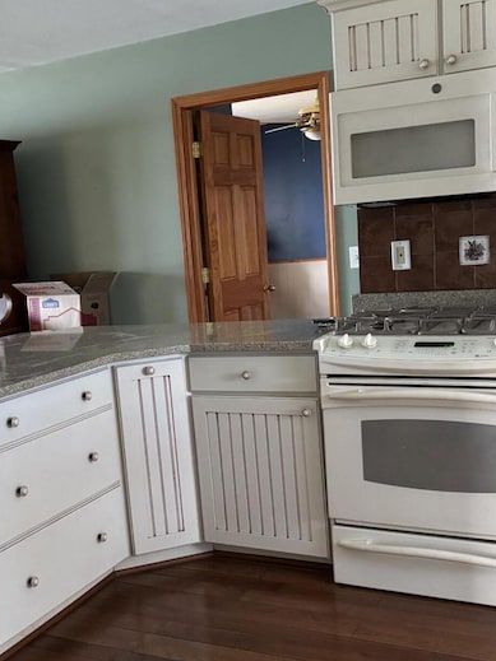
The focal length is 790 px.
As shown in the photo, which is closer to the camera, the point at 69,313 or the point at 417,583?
the point at 417,583

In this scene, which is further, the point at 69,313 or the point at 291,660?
the point at 69,313

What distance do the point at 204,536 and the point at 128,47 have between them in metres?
3.06

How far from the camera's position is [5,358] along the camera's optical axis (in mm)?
2836

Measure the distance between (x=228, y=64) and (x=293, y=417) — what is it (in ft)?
8.08

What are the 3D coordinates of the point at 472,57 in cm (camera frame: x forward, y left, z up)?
(275, -76, 92)

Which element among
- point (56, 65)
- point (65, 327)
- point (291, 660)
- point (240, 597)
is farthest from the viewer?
point (56, 65)

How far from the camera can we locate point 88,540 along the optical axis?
2707mm

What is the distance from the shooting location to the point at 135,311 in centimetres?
501

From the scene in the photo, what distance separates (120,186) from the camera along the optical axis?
4.92 meters

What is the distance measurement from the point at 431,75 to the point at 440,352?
101 centimetres

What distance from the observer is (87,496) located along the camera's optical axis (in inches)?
106

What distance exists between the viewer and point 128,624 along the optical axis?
2569mm

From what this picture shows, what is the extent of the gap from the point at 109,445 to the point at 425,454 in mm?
1103

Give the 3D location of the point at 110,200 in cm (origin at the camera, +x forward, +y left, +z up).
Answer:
(497, 87, 82)

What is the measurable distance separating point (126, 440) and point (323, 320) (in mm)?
890

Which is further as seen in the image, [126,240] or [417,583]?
[126,240]

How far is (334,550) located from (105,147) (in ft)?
10.3

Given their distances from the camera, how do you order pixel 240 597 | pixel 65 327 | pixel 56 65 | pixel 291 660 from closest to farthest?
pixel 291 660, pixel 240 597, pixel 65 327, pixel 56 65

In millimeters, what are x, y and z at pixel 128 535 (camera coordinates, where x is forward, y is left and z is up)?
(2923, 451, -773)

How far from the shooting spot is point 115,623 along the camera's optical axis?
258 cm

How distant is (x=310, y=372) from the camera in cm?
274

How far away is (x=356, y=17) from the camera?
9.51 ft
